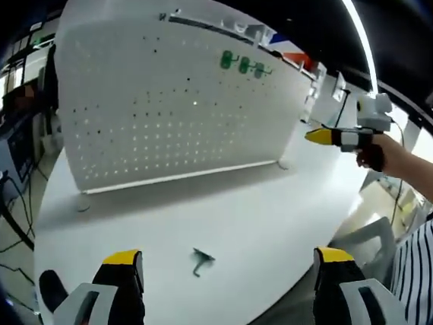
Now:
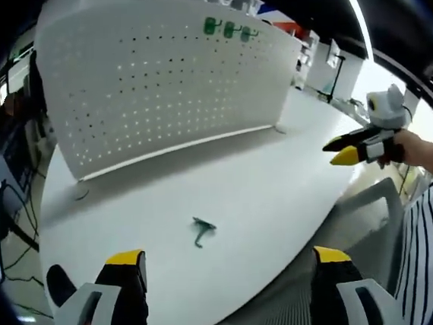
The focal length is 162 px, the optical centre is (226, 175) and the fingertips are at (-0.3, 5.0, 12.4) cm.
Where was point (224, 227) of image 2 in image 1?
[222, 260]
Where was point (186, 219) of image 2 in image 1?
[186, 249]
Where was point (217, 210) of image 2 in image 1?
[216, 242]
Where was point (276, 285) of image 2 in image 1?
[270, 314]
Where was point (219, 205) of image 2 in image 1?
[219, 238]
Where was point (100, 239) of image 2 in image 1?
[99, 254]
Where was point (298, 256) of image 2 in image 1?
[293, 288]
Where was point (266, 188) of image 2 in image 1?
[265, 224]
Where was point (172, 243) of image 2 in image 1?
[171, 269]
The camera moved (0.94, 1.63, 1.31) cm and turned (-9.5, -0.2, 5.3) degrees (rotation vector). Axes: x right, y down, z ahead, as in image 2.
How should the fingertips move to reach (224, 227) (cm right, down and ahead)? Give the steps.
Match in image 1: (222, 260)
Lens distortion: too large to triangulate
Depth ~ 27.8 cm
Right of the camera ~ -0.4 cm
Down from the camera ~ 9.3 cm
From the fingertips = (right, down, depth) - fingertips = (-0.4, 9.3, 27.8) - (-0.3, 5.0, 12.4) = (-0.1, 4.3, 15.4) cm
Between the fingers? no
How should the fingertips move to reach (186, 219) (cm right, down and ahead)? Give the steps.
Match in image 1: (186, 249)
Lens distortion: small
Corrected for the turn = (186, 249) rotated by (9.5, 0.2, -5.3) degrees = (194, 222)
Parallax in x = 194 - 186 = 8 px, too small to triangulate
Depth ~ 27.8 cm
Right of the camera ~ -7.2 cm
Down from the camera ~ 7.9 cm
From the fingertips = (right, down, depth) - fingertips = (-7.2, 7.9, 27.8) - (-0.3, 5.0, 12.4) = (-6.9, 2.9, 15.4) cm
Between the fingers? no
